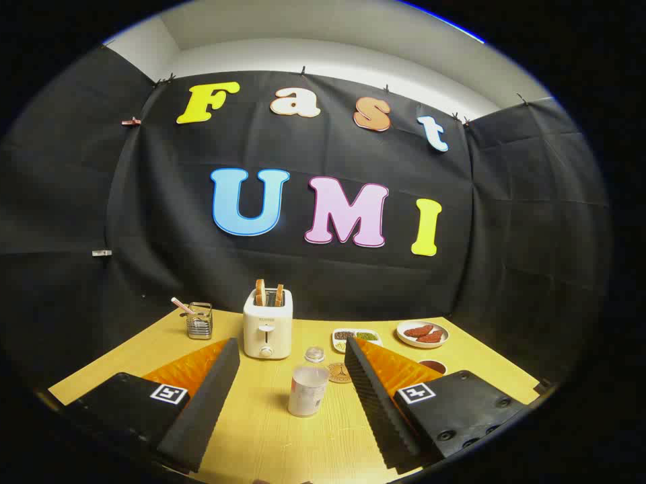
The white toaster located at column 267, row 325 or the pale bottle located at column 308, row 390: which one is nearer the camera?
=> That would be the pale bottle.
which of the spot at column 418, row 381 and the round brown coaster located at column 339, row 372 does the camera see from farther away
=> The round brown coaster located at column 339, row 372, it's more distant.
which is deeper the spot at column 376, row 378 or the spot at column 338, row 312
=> The spot at column 338, row 312 is the farther one.
